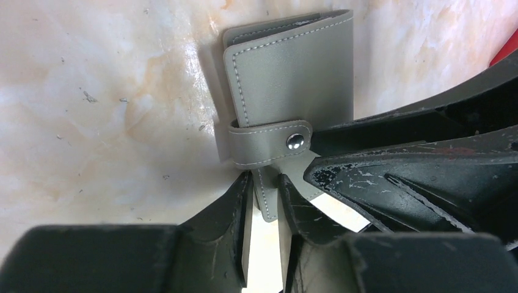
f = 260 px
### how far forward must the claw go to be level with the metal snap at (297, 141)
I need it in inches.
Around 0.4 inches.

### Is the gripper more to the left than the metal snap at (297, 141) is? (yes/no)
Yes.

